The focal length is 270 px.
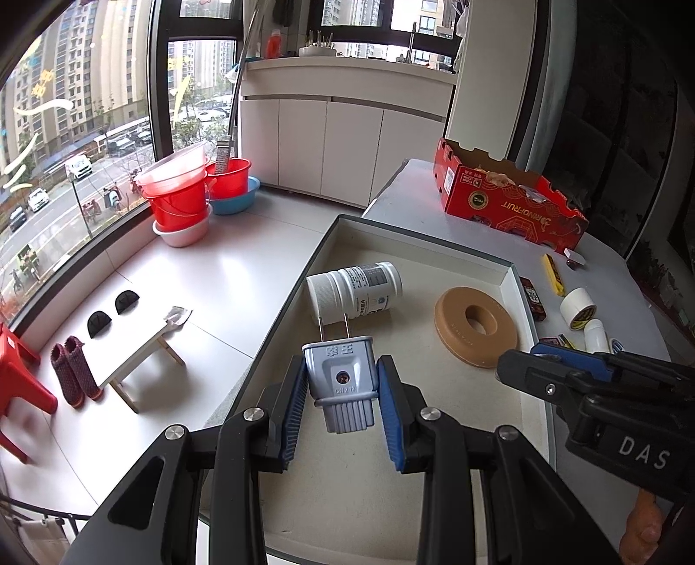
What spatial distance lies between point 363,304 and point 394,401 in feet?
0.37

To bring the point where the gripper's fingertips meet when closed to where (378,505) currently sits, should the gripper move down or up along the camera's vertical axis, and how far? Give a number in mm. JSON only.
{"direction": "down", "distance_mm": 87}

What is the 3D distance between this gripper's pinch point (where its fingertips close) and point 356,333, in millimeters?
77

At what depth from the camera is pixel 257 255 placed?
3.659 feet

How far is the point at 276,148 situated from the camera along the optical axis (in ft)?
4.30

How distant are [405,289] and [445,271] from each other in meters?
0.07

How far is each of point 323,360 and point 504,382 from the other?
9.2cm

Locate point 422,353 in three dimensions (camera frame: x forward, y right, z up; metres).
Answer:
(0.199, 0.064, -0.044)

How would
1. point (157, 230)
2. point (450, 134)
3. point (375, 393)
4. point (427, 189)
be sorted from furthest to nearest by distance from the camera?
point (157, 230), point (450, 134), point (427, 189), point (375, 393)

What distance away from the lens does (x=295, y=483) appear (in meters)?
0.13

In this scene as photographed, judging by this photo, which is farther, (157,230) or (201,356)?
(157,230)

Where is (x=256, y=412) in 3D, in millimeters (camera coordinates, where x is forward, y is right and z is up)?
(79, -28, -38)

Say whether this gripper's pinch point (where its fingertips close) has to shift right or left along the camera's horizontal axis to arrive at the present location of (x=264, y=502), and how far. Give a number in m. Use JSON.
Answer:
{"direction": "left", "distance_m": 0.043}

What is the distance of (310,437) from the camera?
0.482 feet

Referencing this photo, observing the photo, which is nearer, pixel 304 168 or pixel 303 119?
pixel 303 119

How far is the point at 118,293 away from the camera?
0.88m

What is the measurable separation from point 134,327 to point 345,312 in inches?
26.84

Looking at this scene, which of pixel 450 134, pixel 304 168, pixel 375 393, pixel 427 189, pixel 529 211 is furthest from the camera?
pixel 304 168

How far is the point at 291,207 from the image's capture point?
56.16 inches

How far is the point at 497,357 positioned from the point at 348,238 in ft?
0.64

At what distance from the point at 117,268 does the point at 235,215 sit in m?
0.71

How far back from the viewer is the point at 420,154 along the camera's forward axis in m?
1.05

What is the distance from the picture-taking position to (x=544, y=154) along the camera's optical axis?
658 mm

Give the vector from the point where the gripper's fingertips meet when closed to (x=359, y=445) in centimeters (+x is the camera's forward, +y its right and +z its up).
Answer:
(1.6, 1.2, -5.7)

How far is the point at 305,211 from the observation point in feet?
4.60

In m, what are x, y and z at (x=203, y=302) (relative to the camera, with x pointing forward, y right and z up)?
(0.904, -0.511, -0.020)

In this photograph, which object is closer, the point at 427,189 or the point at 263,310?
the point at 427,189
